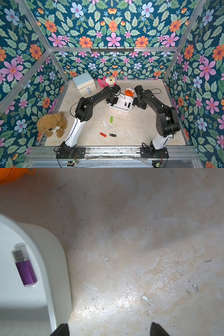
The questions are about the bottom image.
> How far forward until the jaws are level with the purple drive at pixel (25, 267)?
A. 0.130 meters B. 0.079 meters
B
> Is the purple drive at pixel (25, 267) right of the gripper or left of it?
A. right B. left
B
